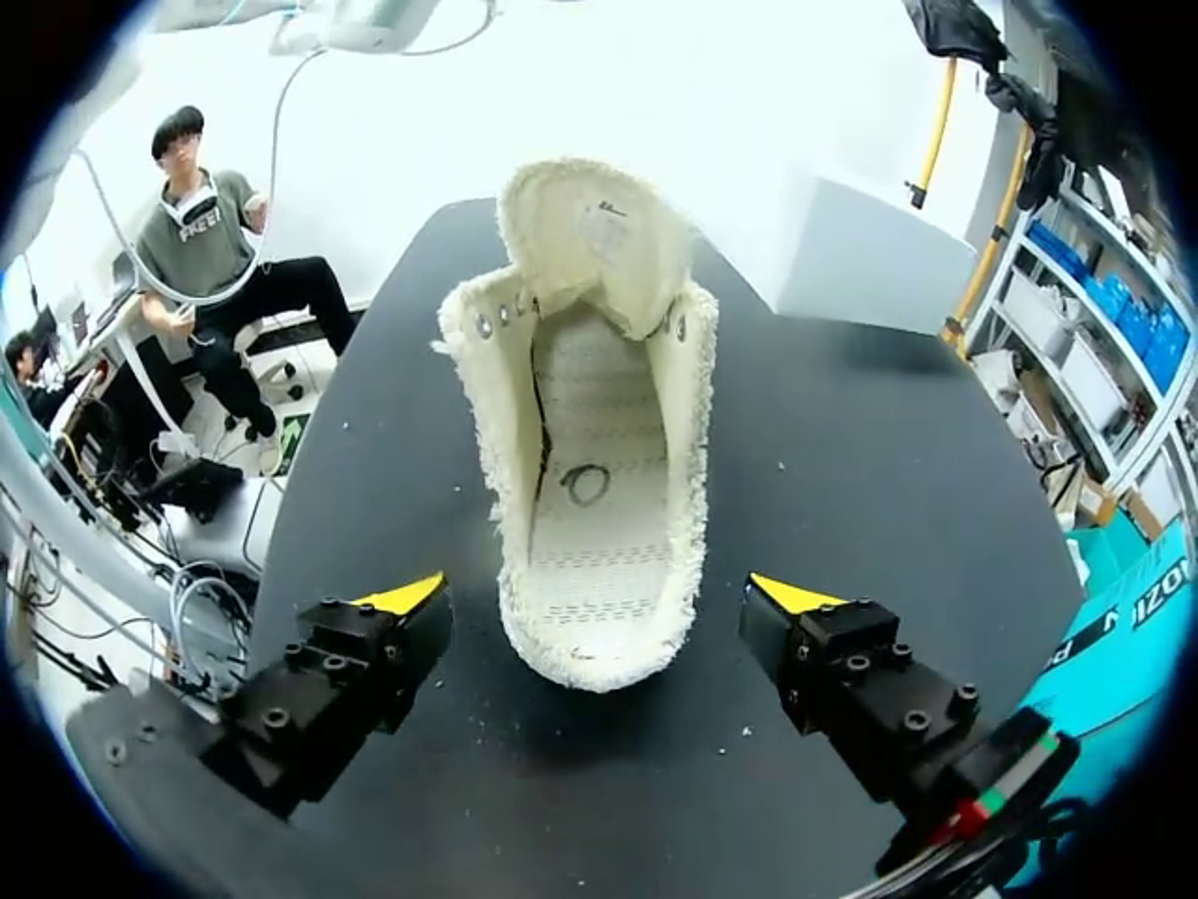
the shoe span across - 8.1 cm
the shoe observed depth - 18.2 cm
